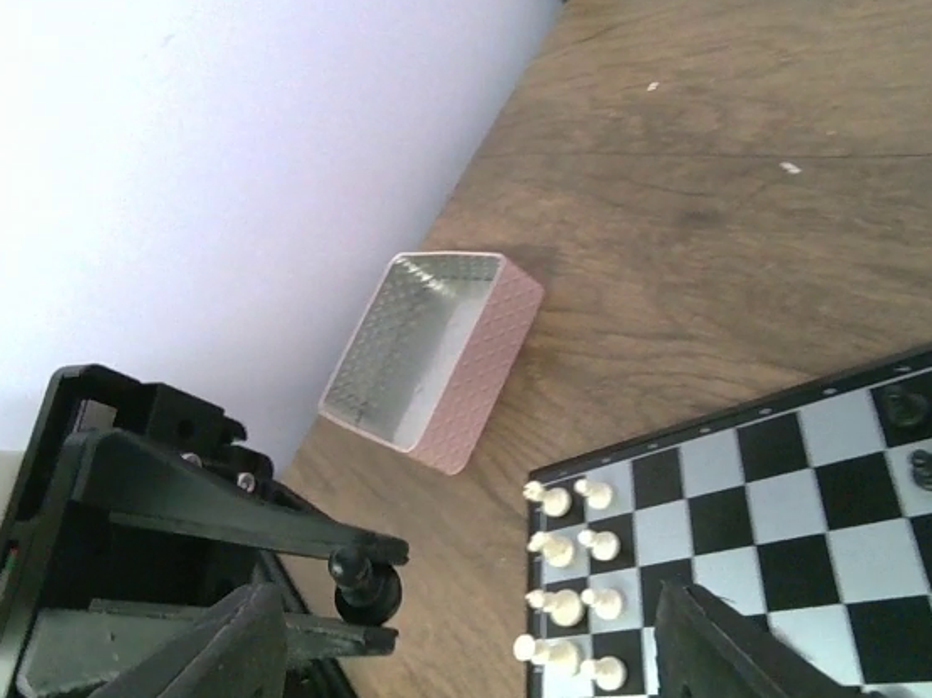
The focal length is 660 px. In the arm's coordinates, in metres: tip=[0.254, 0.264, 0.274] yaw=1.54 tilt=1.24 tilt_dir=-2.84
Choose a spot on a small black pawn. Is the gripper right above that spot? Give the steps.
Small black pawn: at (931, 470)
Where the gripper would land: below the image
Offset right in the image ≈ 0.046 m
Offset up in the image ≈ 0.105 m
Image right, in the arm's axes = (cos(yaw), sin(yaw)) = (cos(1.54), sin(1.54)) = (0.031, 1.000)
Image up, in the arm's axes = (-sin(yaw), cos(yaw)) = (-1.000, 0.031)
Move = offset right × image right + offset up × image up = 0.046 × (0.031, 1.000) + 0.105 × (-1.000, 0.031) = (-0.104, 0.049) m
New position = tip + move = (0.254, 0.264) + (-0.104, 0.049) = (0.150, 0.313) m
Length of the move = √((-0.104)² + 0.049²) = 0.115 m
Lined up (within 0.02 m)? 0.115 ≥ 0.02, so no
